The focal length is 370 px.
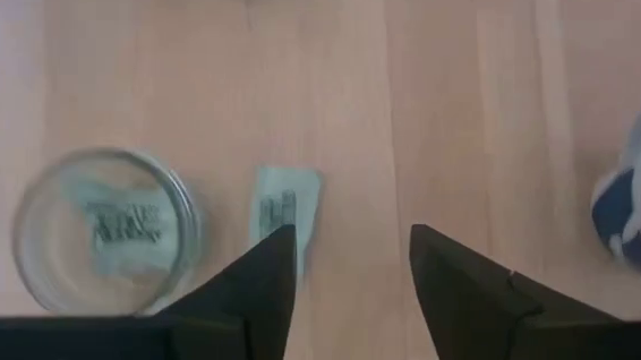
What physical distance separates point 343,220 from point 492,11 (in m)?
0.14

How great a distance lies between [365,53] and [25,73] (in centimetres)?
18.7

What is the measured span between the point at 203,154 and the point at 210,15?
0.08 m

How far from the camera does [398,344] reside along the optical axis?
0.19m

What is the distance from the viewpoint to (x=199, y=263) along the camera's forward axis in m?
0.19

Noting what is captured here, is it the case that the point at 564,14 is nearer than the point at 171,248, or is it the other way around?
the point at 171,248

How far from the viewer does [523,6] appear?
202 millimetres

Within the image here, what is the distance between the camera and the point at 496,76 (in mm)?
199

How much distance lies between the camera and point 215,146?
196 mm

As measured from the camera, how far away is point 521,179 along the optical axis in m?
0.19

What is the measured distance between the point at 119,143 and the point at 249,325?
0.550 feet

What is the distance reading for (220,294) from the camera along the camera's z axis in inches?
2.54

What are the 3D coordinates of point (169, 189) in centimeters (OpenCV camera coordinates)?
(-6.1, 0.4, 14.8)

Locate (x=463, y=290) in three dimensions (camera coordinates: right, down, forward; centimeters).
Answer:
(2.9, 2.3, 7.5)

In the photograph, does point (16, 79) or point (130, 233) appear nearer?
point (130, 233)

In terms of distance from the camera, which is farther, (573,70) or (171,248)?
(573,70)

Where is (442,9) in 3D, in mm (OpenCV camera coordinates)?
(66, -93, 202)

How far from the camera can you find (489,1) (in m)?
0.20

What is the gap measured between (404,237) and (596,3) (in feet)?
0.54

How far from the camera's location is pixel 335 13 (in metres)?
0.20

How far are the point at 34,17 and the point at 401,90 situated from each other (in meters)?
0.21
